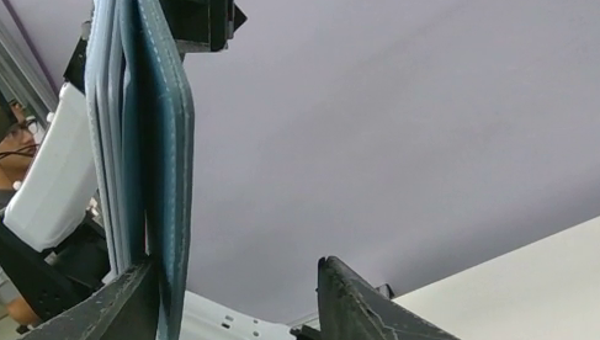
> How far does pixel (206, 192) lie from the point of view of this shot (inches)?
About 31.2 in from the camera.
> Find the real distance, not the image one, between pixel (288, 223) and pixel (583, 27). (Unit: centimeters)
I'd say 44.1 cm.
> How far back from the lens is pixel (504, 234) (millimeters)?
763 mm.
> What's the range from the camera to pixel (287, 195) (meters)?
Its depth is about 0.780 m.
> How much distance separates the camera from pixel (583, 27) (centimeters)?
Pixel (583, 27) sits about 66.5 cm away.
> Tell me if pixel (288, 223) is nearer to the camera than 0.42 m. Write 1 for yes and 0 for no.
0
